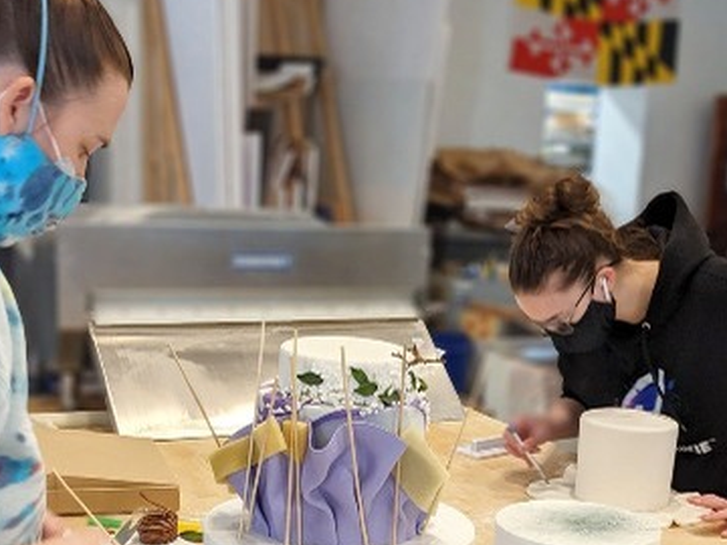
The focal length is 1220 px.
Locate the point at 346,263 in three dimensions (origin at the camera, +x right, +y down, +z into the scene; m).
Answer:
(-0.03, -0.01, 2.05)

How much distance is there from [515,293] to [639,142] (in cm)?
394

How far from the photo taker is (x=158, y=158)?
3.09m

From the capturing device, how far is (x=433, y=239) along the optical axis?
3.18 meters

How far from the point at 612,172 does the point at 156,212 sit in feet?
11.1

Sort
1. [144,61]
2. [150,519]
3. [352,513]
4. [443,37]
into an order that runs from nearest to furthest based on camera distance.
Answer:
[352,513] < [150,519] < [144,61] < [443,37]

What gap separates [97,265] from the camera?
1757 mm

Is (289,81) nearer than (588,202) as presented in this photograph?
No

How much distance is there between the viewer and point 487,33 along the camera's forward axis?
5321 millimetres

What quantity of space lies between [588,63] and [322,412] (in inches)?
155

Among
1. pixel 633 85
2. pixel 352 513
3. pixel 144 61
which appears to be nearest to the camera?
pixel 352 513

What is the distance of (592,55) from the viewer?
4758mm

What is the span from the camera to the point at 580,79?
5.01 metres

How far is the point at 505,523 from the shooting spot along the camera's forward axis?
1.21 metres

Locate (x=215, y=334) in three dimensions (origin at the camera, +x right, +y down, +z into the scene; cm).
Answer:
(-19, 8, 153)

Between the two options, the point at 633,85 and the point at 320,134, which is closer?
the point at 320,134

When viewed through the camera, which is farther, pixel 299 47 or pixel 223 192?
pixel 299 47

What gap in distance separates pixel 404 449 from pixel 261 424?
147 mm

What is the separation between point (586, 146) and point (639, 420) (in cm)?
380

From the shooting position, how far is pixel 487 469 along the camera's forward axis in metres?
1.70

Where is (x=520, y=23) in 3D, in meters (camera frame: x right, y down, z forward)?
(0.69, -1.10, 5.40)

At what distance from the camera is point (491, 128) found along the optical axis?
210 inches

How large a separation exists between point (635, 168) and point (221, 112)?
2.57 meters
